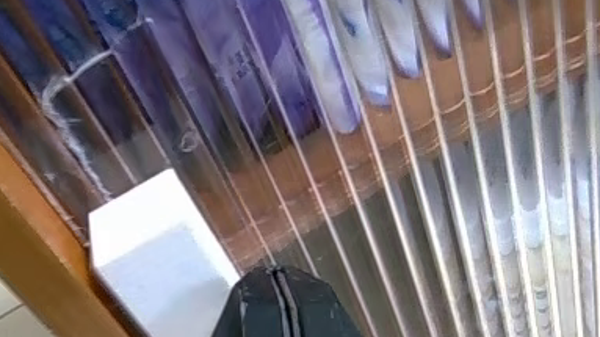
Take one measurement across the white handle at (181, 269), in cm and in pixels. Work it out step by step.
True size ~ 1.8 cm
Edge pixels: (123, 307), (220, 245)
Apparent size = sqrt((220 - 123)**2 + (307 - 245)**2) = 115 px
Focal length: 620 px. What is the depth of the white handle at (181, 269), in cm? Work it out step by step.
Distance from the camera = focal length * true size / apparent size = 620 * 1.8 / 115 = 9.7 cm
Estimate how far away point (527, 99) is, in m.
0.117
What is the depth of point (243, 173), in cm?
11.0
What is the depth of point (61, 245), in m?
0.096
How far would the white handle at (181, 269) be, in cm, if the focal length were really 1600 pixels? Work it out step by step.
Distance from the camera = focal length * true size / apparent size = 1600 * 1.8 / 115 = 25.0 cm
